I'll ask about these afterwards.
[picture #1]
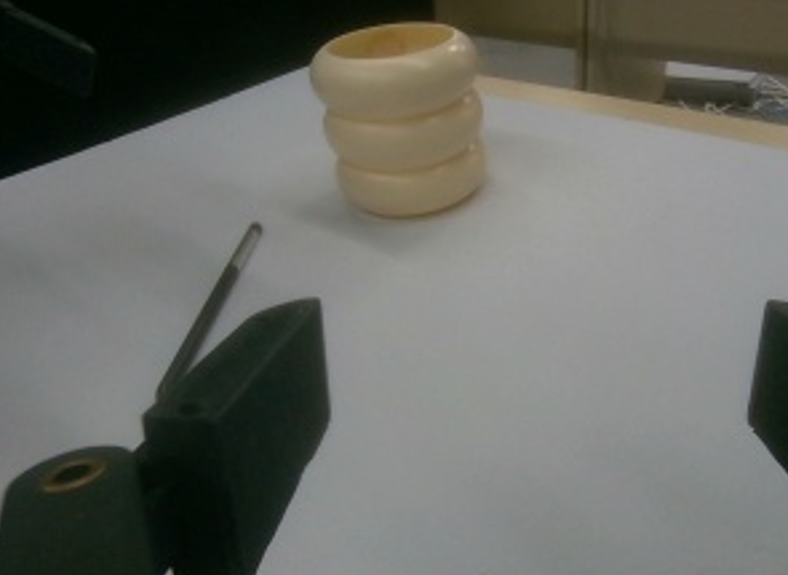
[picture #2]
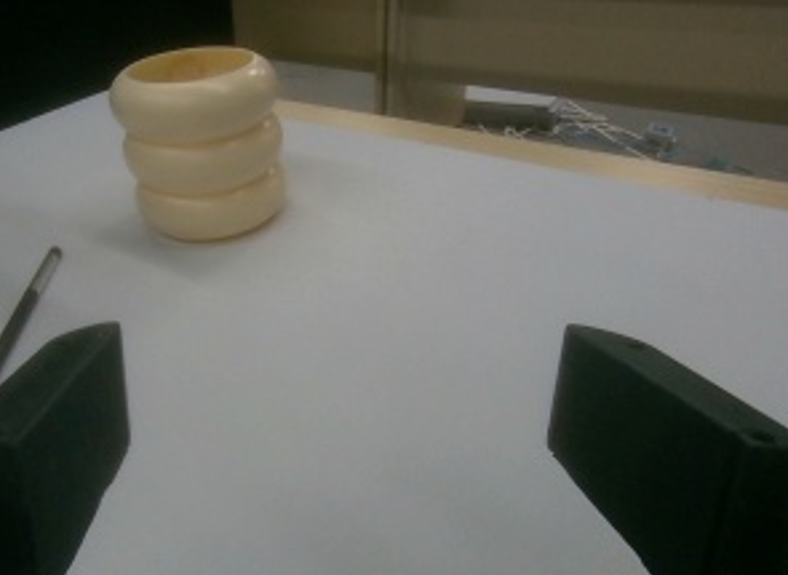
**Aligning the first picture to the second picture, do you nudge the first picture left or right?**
left

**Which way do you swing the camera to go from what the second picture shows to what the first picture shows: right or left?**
left

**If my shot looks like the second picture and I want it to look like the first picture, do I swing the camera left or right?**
left

